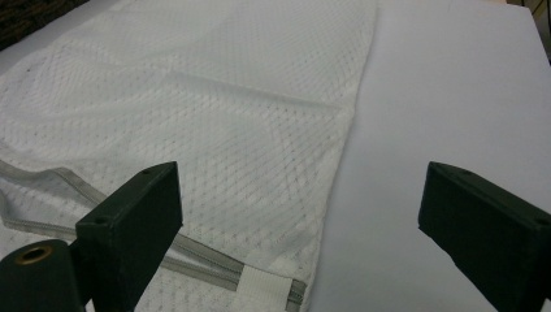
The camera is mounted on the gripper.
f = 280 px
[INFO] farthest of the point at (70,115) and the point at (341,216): point at (70,115)
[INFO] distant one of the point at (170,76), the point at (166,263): point at (170,76)
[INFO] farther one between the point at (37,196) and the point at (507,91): point at (507,91)
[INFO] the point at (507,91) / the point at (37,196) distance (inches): 13.4
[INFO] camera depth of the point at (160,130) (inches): 7.9
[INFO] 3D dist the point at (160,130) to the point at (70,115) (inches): 2.9
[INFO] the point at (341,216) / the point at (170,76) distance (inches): 6.9
